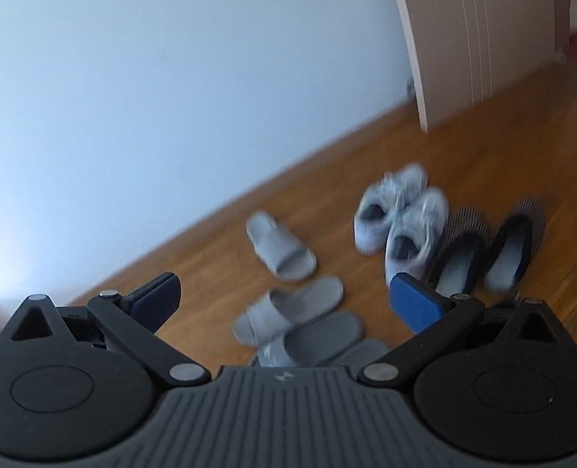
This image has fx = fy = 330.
- Euclidean the pale door @ (470, 17)–the white sneakers @ (403, 225): 57 cm
- depth reading for pixel (186, 213): 88 cm
- the white sneakers @ (403, 225) camera distance: 61 cm
- the white wall @ (147, 62) depth (from camera): 57 cm
- larger camera distance pixel (185, 32) or pixel (329, 241): Pixel (329, 241)
- camera-to-pixel (457, 325) distance: 7 cm
